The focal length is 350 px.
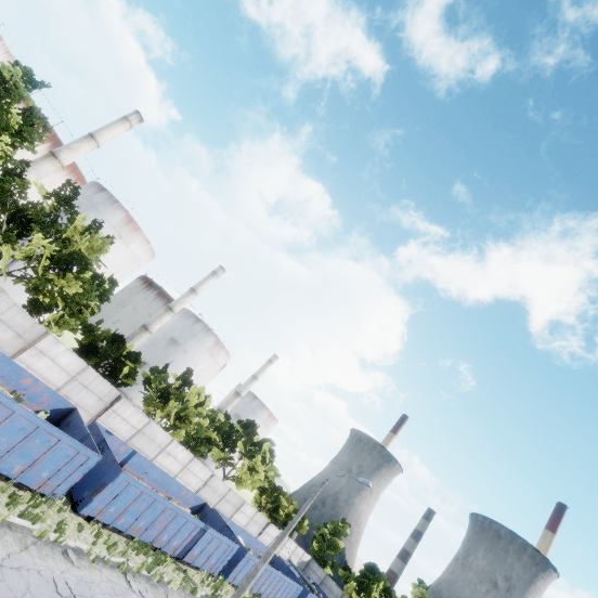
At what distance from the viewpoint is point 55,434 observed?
40.6ft

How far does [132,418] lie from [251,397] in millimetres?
56488

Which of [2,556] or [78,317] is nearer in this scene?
[2,556]

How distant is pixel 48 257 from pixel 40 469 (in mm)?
11234

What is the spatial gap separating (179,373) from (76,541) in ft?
156

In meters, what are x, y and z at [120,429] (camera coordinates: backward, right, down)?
(-21.39, -11.30, 8.27)

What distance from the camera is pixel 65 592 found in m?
9.86

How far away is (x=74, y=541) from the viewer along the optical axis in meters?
12.3

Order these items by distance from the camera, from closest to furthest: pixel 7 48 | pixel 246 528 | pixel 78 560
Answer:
pixel 78 560 < pixel 246 528 < pixel 7 48

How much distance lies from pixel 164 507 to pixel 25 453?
7.48 m

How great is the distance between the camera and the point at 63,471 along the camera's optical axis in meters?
12.9

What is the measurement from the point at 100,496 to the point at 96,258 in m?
13.4

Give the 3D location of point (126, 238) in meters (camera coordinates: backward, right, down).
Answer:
(-46.64, -23.29, -7.96)

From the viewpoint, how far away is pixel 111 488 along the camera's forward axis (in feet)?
47.3

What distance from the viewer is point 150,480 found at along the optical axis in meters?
20.8

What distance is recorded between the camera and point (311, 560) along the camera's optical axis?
44322 millimetres

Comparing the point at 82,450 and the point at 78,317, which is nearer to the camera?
the point at 82,450

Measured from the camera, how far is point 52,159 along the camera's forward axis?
1537 inches

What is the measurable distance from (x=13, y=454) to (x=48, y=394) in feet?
15.0

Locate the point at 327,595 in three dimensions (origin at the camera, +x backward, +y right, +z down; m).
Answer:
(-41.01, 3.43, 36.46)

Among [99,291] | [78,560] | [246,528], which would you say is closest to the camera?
[78,560]

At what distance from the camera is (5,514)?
10.0m

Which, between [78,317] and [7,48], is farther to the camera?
[7,48]
